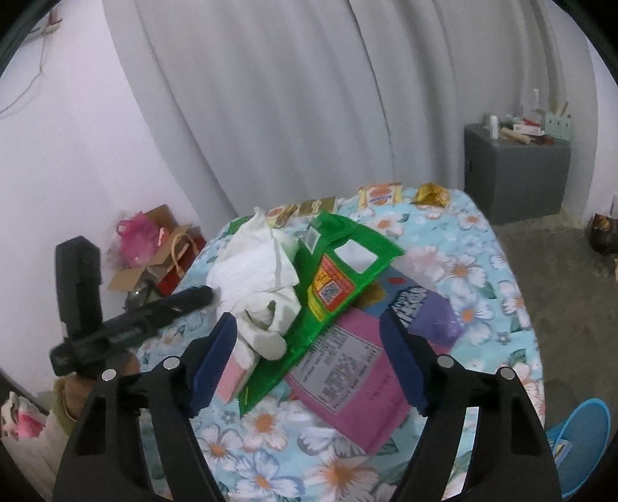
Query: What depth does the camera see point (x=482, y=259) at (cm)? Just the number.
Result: 25.2
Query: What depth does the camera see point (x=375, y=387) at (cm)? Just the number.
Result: 12.8
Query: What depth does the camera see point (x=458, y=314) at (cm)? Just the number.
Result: 21.6
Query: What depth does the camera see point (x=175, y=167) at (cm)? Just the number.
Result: 107.5
